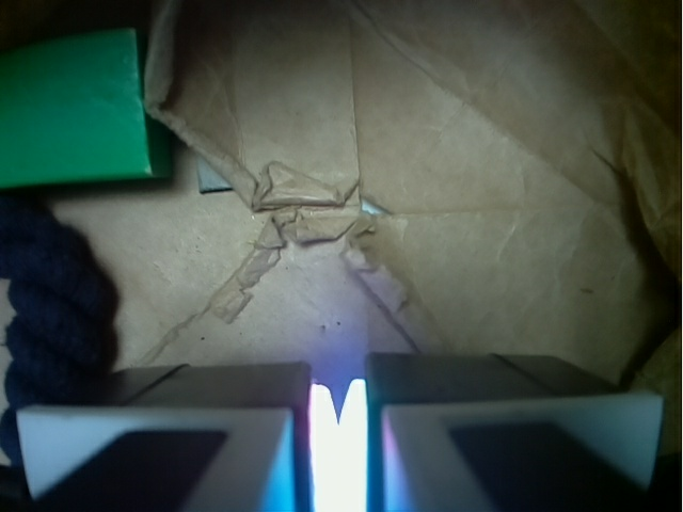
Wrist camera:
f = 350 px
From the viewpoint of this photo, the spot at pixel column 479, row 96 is 8.4 centimeters away.
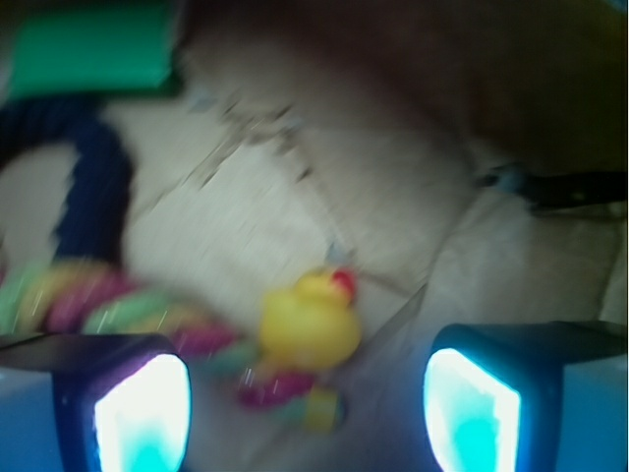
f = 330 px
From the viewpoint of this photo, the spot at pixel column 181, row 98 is 12.3 centimeters away.
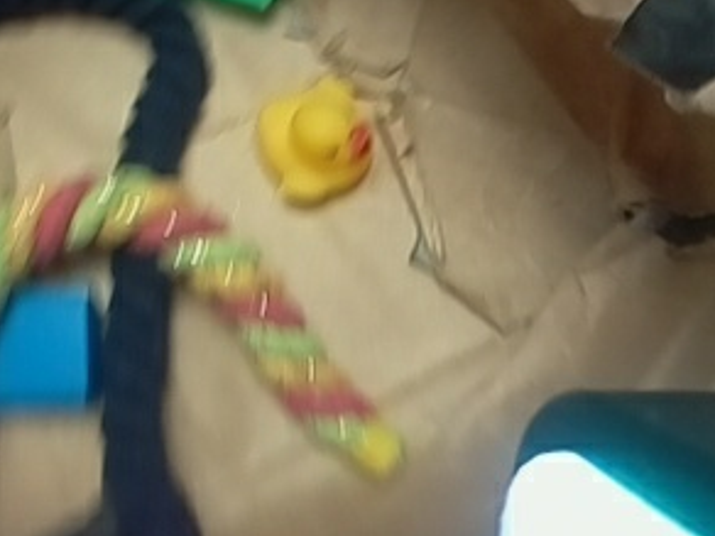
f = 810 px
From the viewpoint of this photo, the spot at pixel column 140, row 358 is 20.8 centimeters away.
